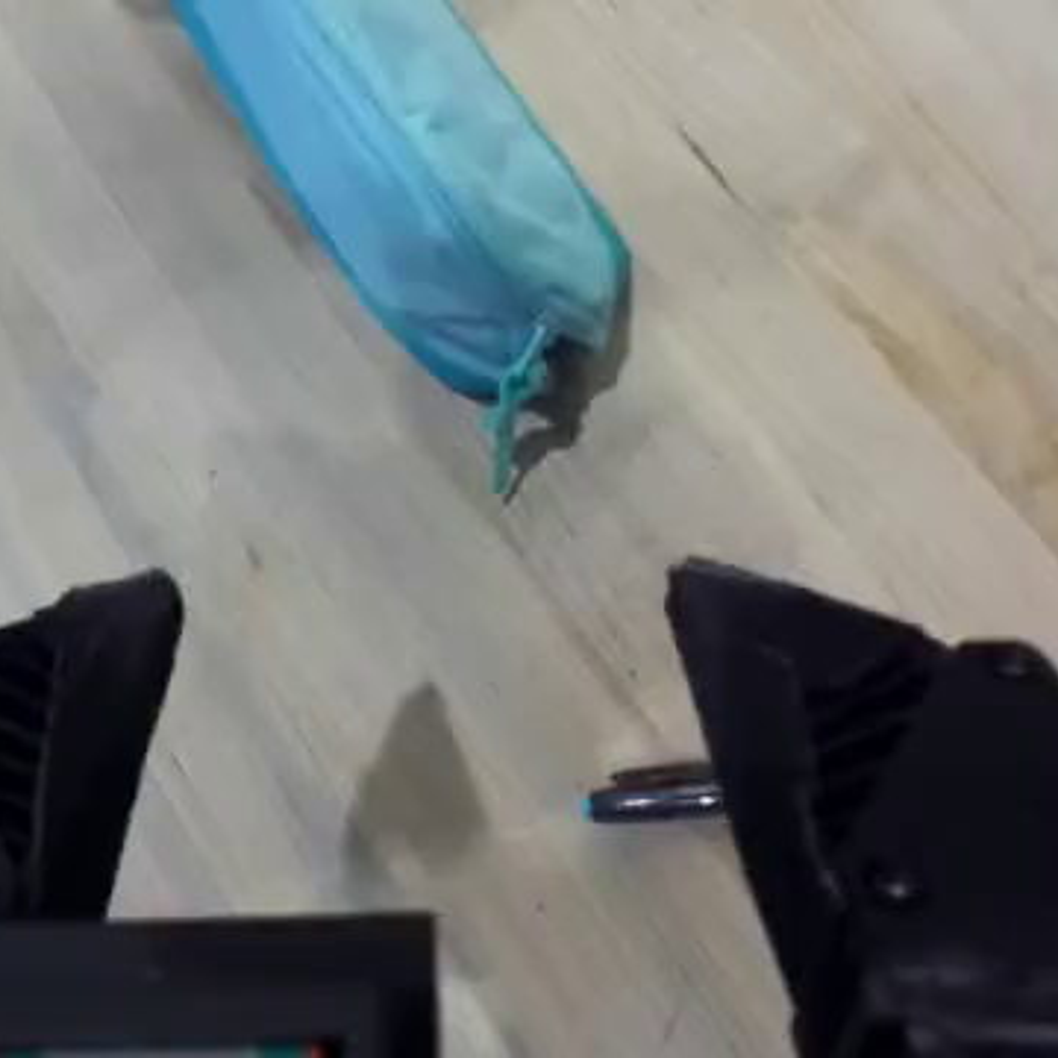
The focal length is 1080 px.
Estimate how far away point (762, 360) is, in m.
0.36
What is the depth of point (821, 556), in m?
0.34
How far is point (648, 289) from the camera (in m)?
0.37
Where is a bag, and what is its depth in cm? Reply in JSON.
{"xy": [459, 224], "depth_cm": 29.8}
